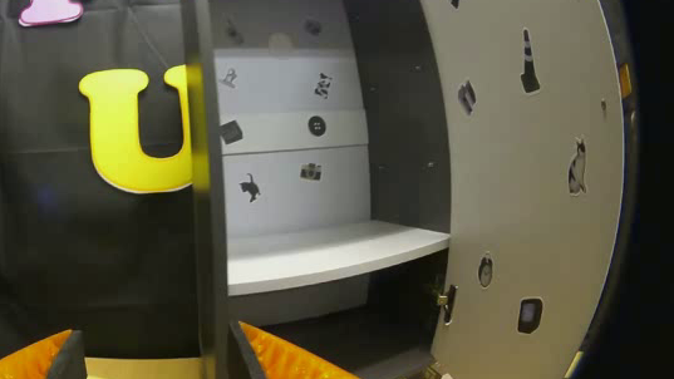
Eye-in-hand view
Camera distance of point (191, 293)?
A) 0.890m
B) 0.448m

A)

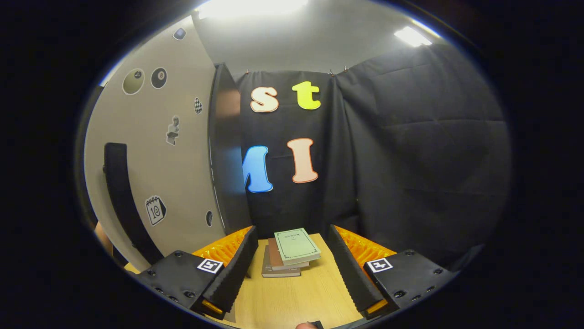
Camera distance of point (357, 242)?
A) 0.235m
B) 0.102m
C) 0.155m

B)

